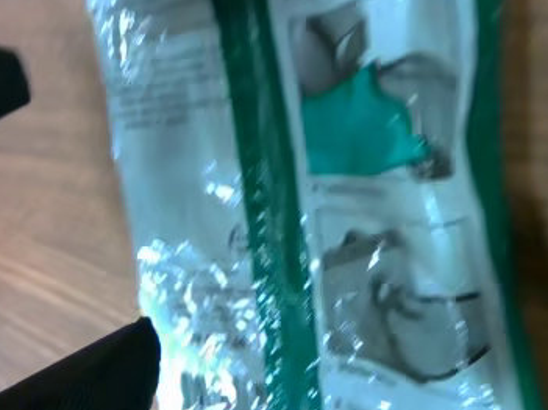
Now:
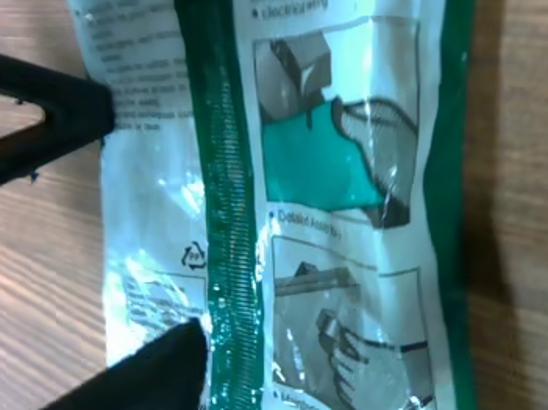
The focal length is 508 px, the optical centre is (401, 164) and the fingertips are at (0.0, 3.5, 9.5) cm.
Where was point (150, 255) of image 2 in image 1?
[193, 244]
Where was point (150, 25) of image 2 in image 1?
[178, 17]
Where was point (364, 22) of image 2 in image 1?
out of view
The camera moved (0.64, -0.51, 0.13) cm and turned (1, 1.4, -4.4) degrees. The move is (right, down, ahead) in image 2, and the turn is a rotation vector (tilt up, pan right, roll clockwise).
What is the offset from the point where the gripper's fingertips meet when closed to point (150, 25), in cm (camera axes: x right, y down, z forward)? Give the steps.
In image 1: (178, 17)
Lens distortion: small
Corrected for the turn = (178, 17) rotated by (-1, -1.4, 4.4) degrees = (176, 8)
Parallax in x = 176 - 150 = 26 px
Pixels from centre = 176 - 401 = -225 px
Depth = (focal length * move right - pixels from centre * move ahead) / parallax = (508 * 0.64 - (-225) * 0.13) / 26 = (325.12 - (-29.25)) / 26 = 354.37 / 26 = 13.6 cm
Right of the camera = (x - centre x) * depth / focal length = (150 - 401) * 13.6 / 508 = -6.7 cm
Down from the camera = (y - centre y) * depth / focal length = (25 - 164) * 13.6 / 508 = -3.7 cm
From the fingertips = (right, down, depth) - fingertips = (-6.7, -3.7, 13.6) - (0.0, 3.5, 9.5) = (-6.7, -7.2, 4.1) cm
Between the fingers? no
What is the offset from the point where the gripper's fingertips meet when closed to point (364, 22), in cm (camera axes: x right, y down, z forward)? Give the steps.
In image 1: out of view, so can't triangulate
Estimated depth ≈ 9.1 cm
Right of the camera = (x - centre x) * depth / focal length = (364 - 401) * 9.1 / 508 = -0.7 cm
Down from the camera = (y - centre y) * depth / focal length = (22 - 164) * 9.1 / 508 = -2.5 cm
From the fingertips = (right, down, depth) - fingertips = (-0.7, -2.5, 9.1) - (0.0, 3.5, 9.5) = (-0.7, -6.0, -0.4) cm
Between the fingers? no
